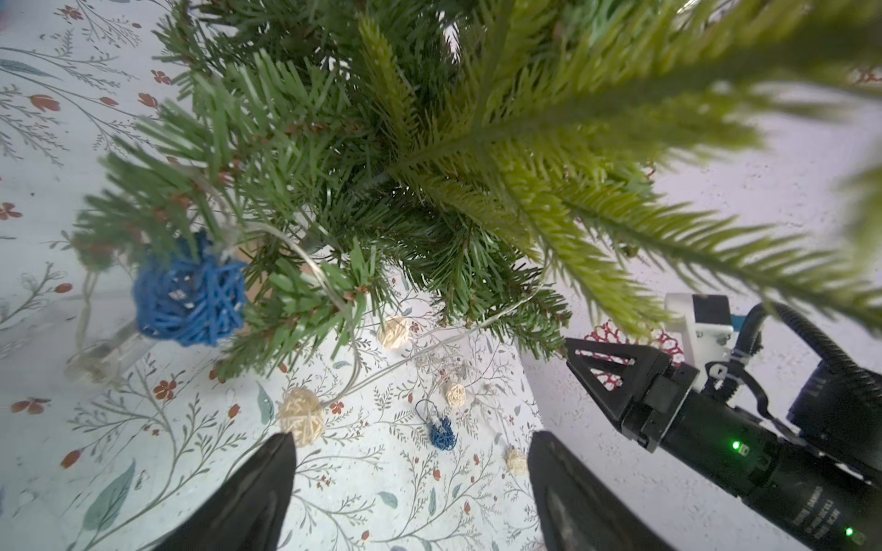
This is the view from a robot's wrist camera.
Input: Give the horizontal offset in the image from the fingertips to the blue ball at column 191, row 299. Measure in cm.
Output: About 6.2 centimeters to the left.
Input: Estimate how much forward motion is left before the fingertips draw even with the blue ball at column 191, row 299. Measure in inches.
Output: Something like 0.4 inches.
